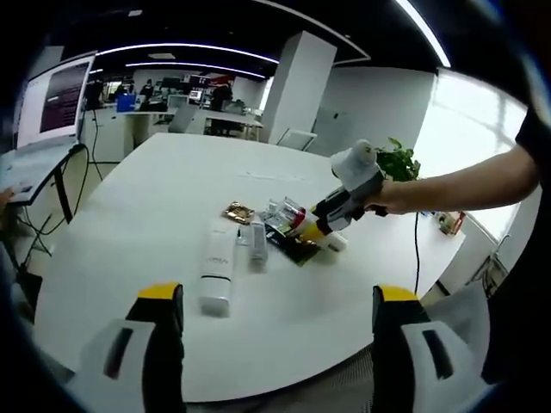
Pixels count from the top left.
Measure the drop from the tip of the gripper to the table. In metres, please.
The tips are 0.132 m up.

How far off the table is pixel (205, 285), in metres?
Its height is 0.027 m.

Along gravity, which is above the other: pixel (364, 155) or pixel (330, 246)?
It's pixel (364, 155).

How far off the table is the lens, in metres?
It's 0.235 m up.

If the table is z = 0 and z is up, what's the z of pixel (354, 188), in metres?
It's 0.165 m up.

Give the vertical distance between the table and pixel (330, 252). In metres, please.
It's 0.000 m up.

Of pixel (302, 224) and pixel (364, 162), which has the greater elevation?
It's pixel (364, 162).

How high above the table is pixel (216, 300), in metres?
Its height is 0.025 m.

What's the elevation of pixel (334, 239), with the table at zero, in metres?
Its height is 0.040 m.

